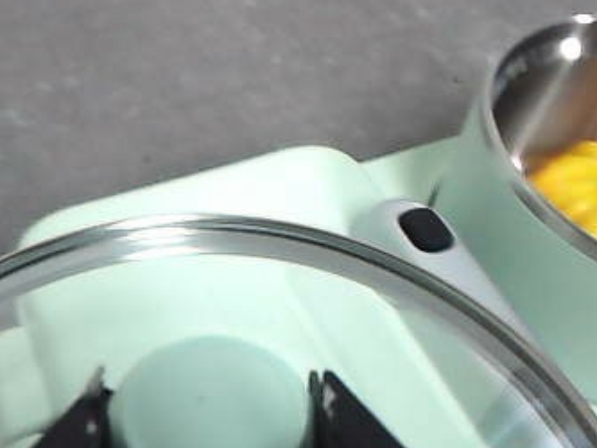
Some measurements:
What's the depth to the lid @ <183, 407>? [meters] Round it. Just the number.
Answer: 0.11
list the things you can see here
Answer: glass lid, green pot, yellow item, mint green base, grey surface, gripper fingers
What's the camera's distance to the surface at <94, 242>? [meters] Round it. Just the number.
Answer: 0.19
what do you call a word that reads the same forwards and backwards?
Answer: it's called a palindrome.
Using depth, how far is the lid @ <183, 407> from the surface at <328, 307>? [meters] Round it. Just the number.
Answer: 0.08
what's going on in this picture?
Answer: a clear lid with a pale green knob is held up close to the camera, above a mint green object and next to a pot with something yellow inside, all on a grey surface.
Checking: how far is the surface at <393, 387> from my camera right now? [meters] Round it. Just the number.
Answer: 0.18
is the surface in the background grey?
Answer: yes, it's grey.
